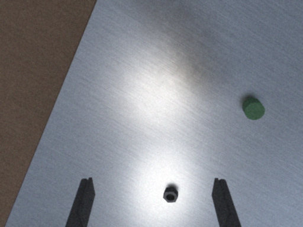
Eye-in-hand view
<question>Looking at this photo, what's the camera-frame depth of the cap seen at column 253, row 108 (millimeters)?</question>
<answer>219 millimeters.</answer>
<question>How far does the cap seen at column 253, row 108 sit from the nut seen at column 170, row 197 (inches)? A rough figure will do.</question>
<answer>6 inches.</answer>
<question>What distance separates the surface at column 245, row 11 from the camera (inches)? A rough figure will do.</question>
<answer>8 inches.</answer>
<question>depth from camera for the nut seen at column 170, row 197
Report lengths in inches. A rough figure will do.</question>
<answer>11 inches.</answer>
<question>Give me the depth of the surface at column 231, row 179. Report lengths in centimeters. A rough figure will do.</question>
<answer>27 centimeters.</answer>
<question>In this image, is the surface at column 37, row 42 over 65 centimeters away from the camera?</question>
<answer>Yes.</answer>
